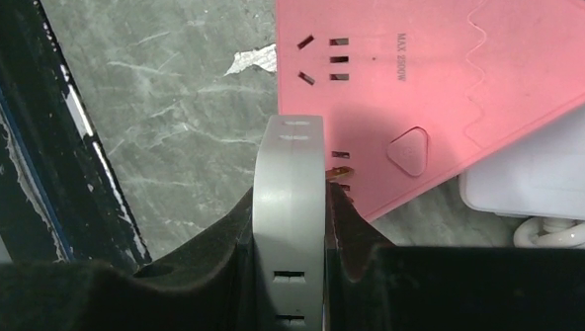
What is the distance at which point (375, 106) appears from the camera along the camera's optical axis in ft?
0.486

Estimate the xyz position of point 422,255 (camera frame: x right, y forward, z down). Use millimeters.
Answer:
(11, 36, 7)

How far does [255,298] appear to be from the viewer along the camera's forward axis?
0.108m

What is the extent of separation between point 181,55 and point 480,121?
0.171 m

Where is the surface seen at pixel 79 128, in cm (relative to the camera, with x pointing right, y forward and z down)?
(-13.5, 27.9, -2.4)

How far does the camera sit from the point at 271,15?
21.4cm

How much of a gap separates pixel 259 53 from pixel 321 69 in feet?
0.240

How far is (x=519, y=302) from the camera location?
0.031 meters

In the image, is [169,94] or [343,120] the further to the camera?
[169,94]

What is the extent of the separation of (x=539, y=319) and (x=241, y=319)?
0.075 metres

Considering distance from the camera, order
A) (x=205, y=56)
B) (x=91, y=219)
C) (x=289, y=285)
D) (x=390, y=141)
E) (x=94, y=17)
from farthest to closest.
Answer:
(x=91, y=219) → (x=94, y=17) → (x=205, y=56) → (x=390, y=141) → (x=289, y=285)

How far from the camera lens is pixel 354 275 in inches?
2.72

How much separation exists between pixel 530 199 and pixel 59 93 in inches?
10.83

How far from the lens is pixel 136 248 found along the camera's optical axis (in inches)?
11.11

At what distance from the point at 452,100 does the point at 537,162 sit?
0.163ft

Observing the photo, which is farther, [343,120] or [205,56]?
[205,56]

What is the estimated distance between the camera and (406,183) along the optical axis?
0.146m

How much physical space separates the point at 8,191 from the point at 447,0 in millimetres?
316

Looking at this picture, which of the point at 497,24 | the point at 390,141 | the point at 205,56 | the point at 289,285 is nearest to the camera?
the point at 289,285

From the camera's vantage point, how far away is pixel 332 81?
0.511 ft

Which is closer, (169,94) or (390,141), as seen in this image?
(390,141)

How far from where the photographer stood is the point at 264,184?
0.102m

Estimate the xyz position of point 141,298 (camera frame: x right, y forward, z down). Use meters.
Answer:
(-0.015, 0.045, 0.013)
